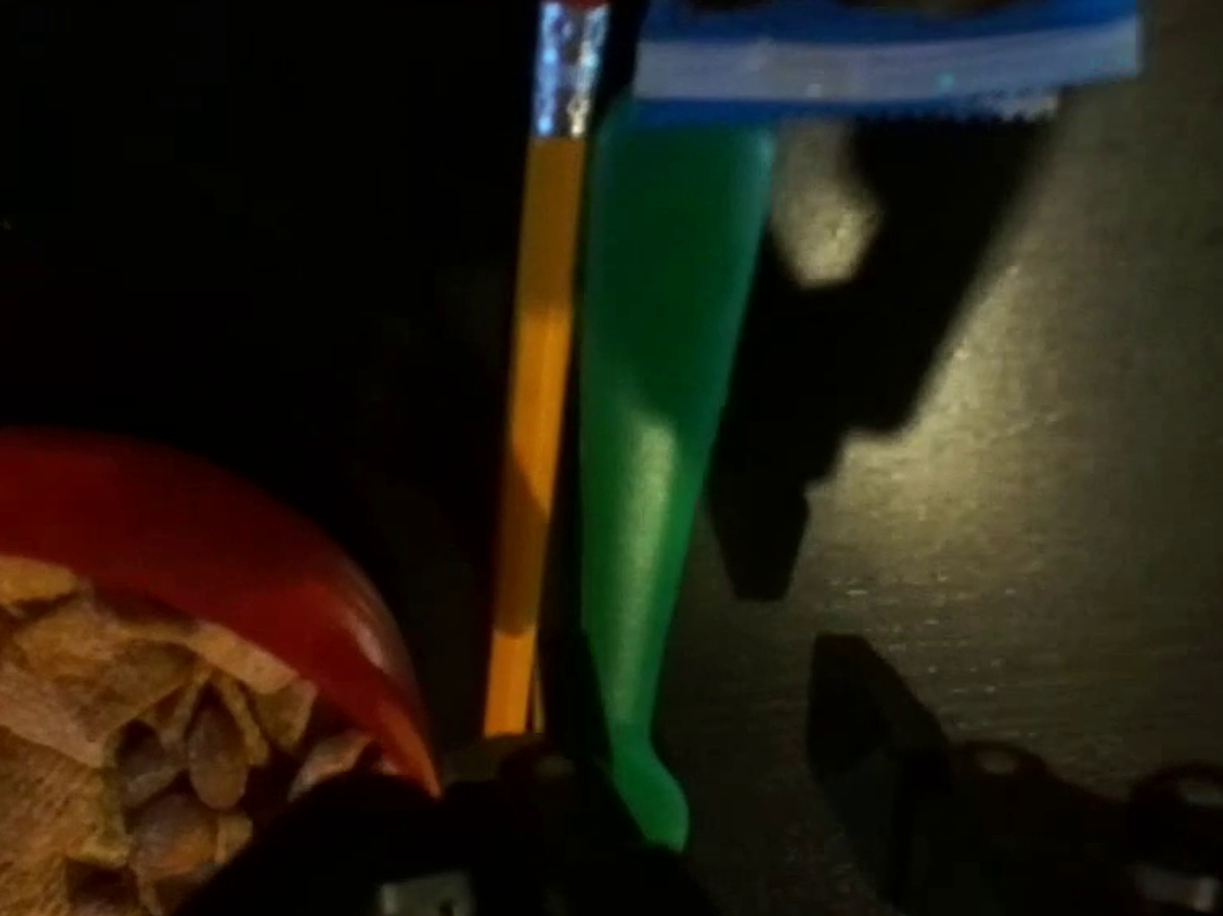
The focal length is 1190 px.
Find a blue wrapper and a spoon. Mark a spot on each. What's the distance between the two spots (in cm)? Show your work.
Blue wrapper: at (884, 52), depth ≈ 12.0 cm
Spoon: at (657, 419), depth ≈ 16.2 cm
Offset in the image plane ≈ 3.6 cm
Depth offset = 16.2 - 12.0 = 4.2 cm
Straight-line distance = sqrt(offset in the image plane^2 + depth offset^2) = sqrt(3.6^2 + 4.2^2) = 5.5 cm
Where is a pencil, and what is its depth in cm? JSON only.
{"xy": [539, 354], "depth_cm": 16.3}
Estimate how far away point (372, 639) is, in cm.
16.9
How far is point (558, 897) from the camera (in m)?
0.099
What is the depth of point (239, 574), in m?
0.158
